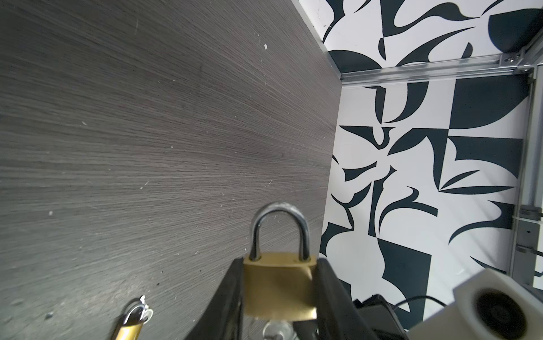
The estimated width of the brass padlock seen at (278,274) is 0.032 metres.
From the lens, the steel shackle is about 0.086 metres away.
